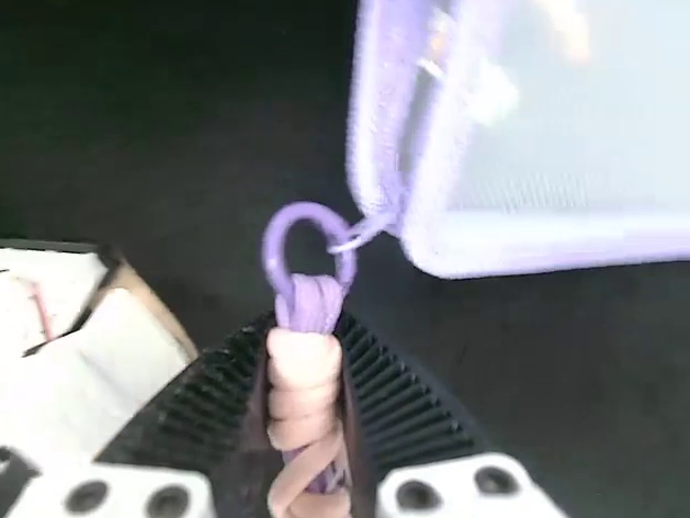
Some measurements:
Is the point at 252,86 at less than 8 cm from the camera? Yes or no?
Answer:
no
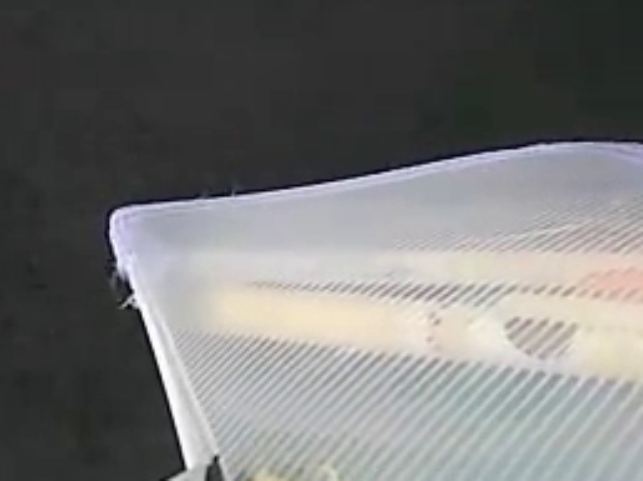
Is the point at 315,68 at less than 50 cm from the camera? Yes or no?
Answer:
yes
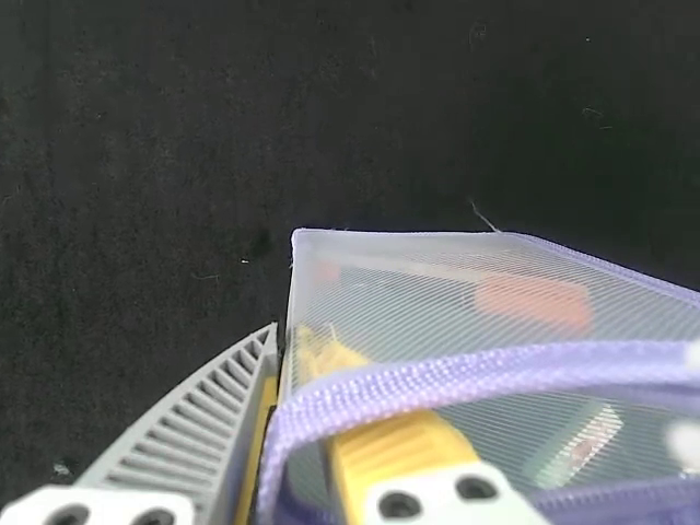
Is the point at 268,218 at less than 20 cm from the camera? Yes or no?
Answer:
no
